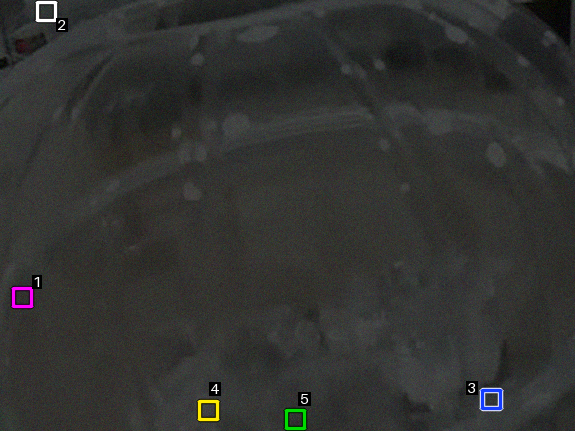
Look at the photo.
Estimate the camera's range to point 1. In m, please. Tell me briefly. Estimated at 0.087 meters.
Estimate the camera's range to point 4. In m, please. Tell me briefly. Approximately 0.080 meters.
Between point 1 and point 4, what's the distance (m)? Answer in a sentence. They're about 0.026 meters apart.
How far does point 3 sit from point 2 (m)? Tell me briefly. About 0.407 meters.
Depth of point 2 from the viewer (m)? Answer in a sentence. The camera is 0.427 meters from point 2.
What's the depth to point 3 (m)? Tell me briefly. Maybe 0.076 meters.
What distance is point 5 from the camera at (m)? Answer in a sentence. It's about 0.078 meters away.
